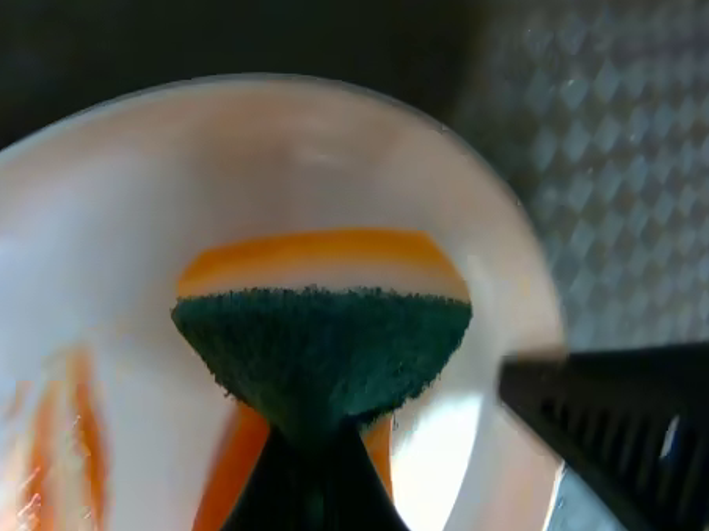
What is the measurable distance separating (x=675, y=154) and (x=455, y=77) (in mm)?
123

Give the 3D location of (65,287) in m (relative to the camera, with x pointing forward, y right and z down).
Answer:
(0.102, -0.061, 0.005)

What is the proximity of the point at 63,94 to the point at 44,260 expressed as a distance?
34 millimetres

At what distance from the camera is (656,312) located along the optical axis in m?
0.23

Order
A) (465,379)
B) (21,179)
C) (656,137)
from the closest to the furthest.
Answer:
(21,179)
(465,379)
(656,137)

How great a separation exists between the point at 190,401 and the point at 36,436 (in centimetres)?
3.3

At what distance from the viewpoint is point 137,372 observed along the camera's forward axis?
11.1 centimetres

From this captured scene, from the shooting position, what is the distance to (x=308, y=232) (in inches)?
4.86

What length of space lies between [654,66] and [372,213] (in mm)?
142

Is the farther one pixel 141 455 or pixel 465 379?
pixel 465 379

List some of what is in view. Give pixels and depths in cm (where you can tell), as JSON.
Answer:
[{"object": "sponge", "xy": [320, 332]}, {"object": "plate", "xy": [5, 295], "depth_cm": 9.8}]

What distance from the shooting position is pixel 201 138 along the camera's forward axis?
106mm

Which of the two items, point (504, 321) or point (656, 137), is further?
point (656, 137)

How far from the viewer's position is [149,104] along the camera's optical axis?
9.8 cm

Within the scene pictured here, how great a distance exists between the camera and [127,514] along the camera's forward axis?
4.53 inches

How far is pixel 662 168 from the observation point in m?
0.21

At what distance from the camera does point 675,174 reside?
218mm

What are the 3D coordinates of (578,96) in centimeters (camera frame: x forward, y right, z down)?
(17.8, 7.6, -5.8)
